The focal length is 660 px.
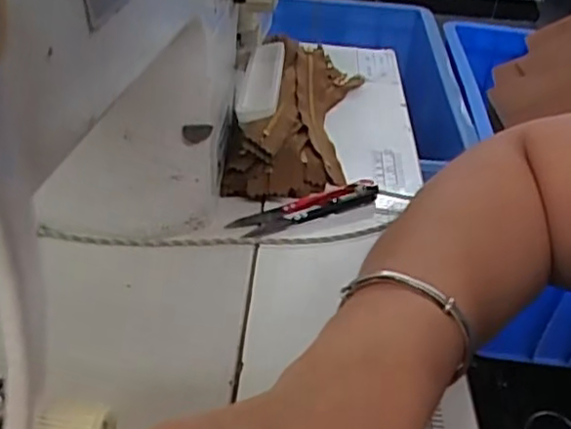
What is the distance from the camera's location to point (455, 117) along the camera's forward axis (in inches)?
35.25

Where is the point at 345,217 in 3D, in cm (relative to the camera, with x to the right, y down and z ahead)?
(3.8, 0.2, 42.2)

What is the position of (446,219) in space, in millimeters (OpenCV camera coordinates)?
(80, 2, 327)

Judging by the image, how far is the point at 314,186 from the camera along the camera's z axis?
44.0 centimetres

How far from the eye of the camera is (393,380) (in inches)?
9.62

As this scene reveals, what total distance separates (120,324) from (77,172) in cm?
8.6

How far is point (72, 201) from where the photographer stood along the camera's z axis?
0.372 metres

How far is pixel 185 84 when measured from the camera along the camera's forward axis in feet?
1.114

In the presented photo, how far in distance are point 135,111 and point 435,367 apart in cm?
19.4

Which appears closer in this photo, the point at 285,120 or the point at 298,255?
the point at 298,255

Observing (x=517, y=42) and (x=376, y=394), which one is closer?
(x=376, y=394)

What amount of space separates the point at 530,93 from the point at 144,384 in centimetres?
69.8

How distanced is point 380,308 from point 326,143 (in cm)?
24.6

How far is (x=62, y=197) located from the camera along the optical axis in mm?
370

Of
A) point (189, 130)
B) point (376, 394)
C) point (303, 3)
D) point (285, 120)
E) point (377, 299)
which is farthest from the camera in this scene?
point (303, 3)

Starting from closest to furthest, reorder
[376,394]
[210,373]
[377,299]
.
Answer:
1. [376,394]
2. [377,299]
3. [210,373]

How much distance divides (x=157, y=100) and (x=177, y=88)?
0.012 meters

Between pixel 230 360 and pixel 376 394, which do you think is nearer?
pixel 376 394

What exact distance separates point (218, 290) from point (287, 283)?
0.127 feet

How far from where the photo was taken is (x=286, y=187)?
429 mm

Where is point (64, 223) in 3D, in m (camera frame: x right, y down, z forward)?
(-0.127, 0.005, 0.383)

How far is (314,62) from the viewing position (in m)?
0.576

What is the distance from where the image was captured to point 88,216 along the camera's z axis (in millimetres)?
378
